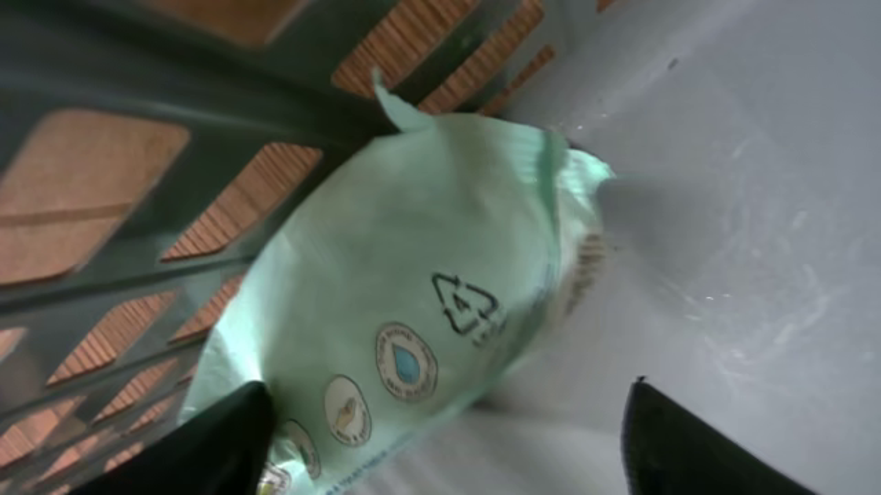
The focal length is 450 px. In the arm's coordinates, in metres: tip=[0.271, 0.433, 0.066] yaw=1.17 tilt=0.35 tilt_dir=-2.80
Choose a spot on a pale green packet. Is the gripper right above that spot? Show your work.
Pale green packet: at (410, 281)
Going straight down, the gripper lands at: (437, 406)
Offset right in the image ≈ -0.004 m
Offset up in the image ≈ 0.030 m
Image right, in the arm's axes = (cos(yaw), sin(yaw)) = (cos(1.17), sin(1.17)) = (0.390, 0.921)
Image up, in the arm's axes = (-sin(yaw), cos(yaw)) = (-0.921, 0.390)
Move = offset right · image right + offset up · image up = -0.004 · (0.390, 0.921) + 0.030 · (-0.921, 0.390) = (-0.029, 0.008) m
Target = tip + move = (0.271, 0.433) + (-0.029, 0.008) = (0.242, 0.441) m
Distance to move = √((-0.029)² + 0.008²) = 0.030 m
Lined up (within 0.02 m)? 0.030 ≥ 0.02, so no
